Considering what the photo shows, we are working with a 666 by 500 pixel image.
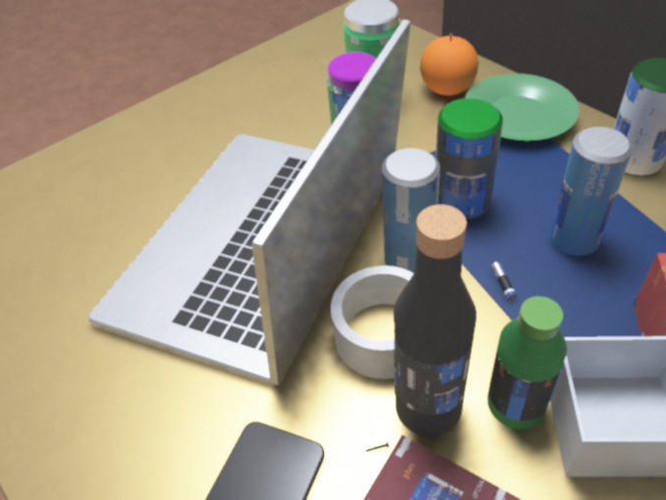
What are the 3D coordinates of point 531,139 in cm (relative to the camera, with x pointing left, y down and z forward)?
(-24.4, -13.6, 75.0)

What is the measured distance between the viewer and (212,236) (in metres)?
0.690

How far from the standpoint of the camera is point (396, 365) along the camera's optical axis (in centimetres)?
48.0

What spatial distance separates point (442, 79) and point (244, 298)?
0.406 meters

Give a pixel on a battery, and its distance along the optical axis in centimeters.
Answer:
[503, 281], 61.7 centimeters

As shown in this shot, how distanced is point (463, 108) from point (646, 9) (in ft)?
1.702

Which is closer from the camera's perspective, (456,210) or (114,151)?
(456,210)

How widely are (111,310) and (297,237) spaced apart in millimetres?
256

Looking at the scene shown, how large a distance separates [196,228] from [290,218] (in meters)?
0.277

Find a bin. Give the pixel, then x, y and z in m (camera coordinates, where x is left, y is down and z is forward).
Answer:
(632, 406), at (-0.260, 0.135, 0.524)

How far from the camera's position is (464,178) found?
2.106 feet

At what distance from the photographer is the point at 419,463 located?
499 millimetres

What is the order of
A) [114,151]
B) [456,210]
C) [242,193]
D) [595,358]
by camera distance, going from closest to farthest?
1. [456,210]
2. [595,358]
3. [242,193]
4. [114,151]

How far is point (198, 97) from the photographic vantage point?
35.33 inches

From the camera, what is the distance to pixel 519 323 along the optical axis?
45.0 cm

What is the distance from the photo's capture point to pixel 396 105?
659 millimetres

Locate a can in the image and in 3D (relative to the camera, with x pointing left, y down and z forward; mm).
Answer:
(468, 155), at (-136, -96, 619)

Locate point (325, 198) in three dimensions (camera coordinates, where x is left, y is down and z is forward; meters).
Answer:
(0.006, -0.043, 0.518)

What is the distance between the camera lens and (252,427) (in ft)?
1.768
